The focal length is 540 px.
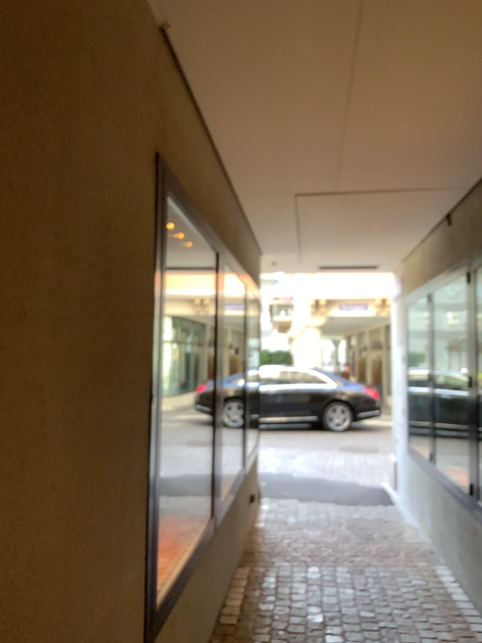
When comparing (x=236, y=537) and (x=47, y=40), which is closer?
(x=47, y=40)

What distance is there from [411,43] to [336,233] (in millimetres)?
3029

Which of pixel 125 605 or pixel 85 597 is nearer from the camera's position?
pixel 85 597

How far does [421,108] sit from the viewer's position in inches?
92.2

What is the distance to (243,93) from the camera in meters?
2.24

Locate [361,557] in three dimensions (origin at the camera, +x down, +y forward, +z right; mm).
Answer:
(1767, 4043, 888)

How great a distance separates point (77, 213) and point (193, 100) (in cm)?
134

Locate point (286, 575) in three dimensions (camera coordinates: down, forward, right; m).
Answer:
(1.75, 3.74, 0.30)

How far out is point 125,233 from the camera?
1.52 metres

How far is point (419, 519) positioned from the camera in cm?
462

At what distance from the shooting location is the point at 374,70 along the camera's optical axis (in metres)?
2.05

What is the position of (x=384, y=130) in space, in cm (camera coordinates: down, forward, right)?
(-89, 257, 67)

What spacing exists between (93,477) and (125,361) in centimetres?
35

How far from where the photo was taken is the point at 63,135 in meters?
1.13

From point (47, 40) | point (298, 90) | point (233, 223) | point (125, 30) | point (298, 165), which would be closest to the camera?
point (47, 40)

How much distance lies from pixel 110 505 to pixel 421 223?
12.0 feet

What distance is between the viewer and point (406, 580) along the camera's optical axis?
3676 mm

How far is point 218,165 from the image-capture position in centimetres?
306

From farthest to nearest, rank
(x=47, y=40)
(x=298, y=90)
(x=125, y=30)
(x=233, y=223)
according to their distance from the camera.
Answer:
(x=233, y=223), (x=298, y=90), (x=125, y=30), (x=47, y=40)

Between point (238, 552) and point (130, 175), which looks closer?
point (130, 175)

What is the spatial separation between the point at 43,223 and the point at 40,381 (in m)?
0.30

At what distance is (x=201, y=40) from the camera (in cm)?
189

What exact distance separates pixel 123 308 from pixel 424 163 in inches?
85.7
